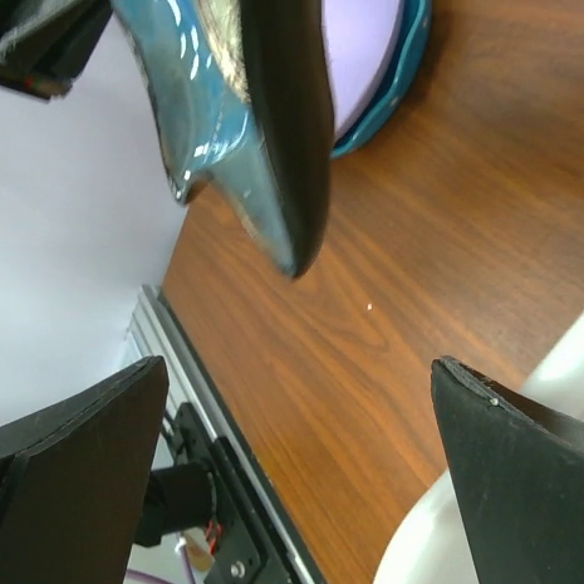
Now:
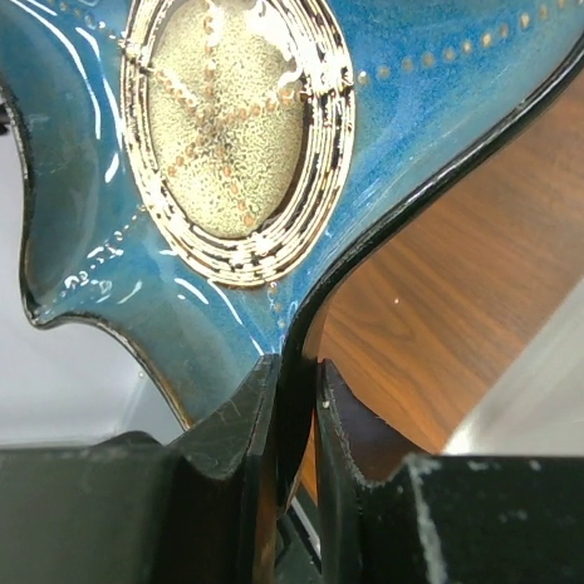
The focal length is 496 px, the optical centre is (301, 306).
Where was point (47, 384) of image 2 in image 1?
[18, 387]
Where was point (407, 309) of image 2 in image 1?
[381, 317]
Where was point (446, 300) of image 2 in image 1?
[422, 309]
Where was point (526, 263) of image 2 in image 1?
[509, 270]
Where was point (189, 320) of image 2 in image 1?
hidden
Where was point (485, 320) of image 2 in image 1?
[464, 334]
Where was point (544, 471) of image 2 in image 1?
on the gripper
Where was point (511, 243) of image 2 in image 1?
[492, 247]
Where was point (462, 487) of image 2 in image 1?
on the gripper
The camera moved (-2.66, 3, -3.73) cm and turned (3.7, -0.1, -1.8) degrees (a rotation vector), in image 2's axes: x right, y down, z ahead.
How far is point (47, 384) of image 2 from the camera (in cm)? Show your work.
Match in image 1: (18, 387)
Lens distortion: small
Corrected for the turn = (18, 387) rotated by (-3.7, 0.1, 1.8) degrees = (13, 411)
Disparity in x = 13 − 47 = -34 px
Pixels from centre = 13 − 301 = -288 px
Depth = (focal length × move right − pixels from centre × move ahead) ÷ disparity = (496 × (-2.66) − (-288) × (-3.73)) ÷ (-34) = (-1319.36 − 1074.24) ÷ (-34) = -2393.6 ÷ (-34) = 70.4 cm
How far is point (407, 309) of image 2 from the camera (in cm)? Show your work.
Match in image 1: (381, 317)
Lens distortion: small
Corrected for the turn = (381, 317) rotated by (-3.7, 0.1, 1.8) degrees = (381, 352)
Disparity in y = 352 − 309 = 43 px
Pixels from centre = 352 − 306 = 46 px
Depth = (focal length × move down − pixels from centre × move ahead) ÷ disparity = (496 × 3 − 46 × (-3.73)) ÷ 43 = (1488 − (-171.58)) ÷ 43 = 1659.58 ÷ 43 = 38.6 cm
